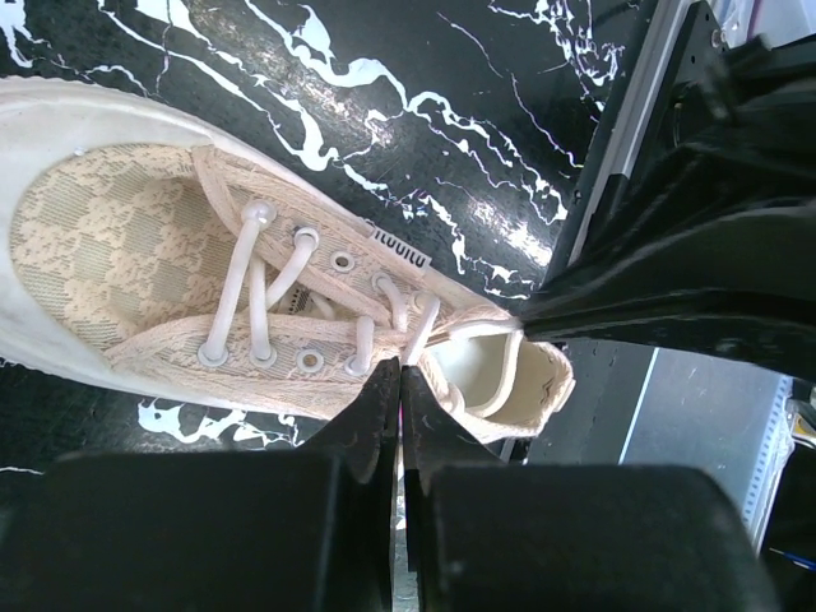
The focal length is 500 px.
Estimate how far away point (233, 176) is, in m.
0.159
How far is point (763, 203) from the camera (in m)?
0.095
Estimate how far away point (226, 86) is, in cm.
20.0
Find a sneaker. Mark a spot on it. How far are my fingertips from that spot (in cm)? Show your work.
Where the fingertips would meet: at (403, 375), depth ≈ 14.9 cm
Sneaker: at (174, 268), depth ≈ 16.5 cm
Ahead = object depth - fingertip depth = 16.5 - 14.9 = 1.6 cm
Right of the fingertips ≈ -7.7 cm
Down from the fingertips ≈ -3.3 cm
Straight-line distance = √(ahead² + right² + down²) = √(1.6² + (-7.7)² + (-3.3)²) = 8.5 cm
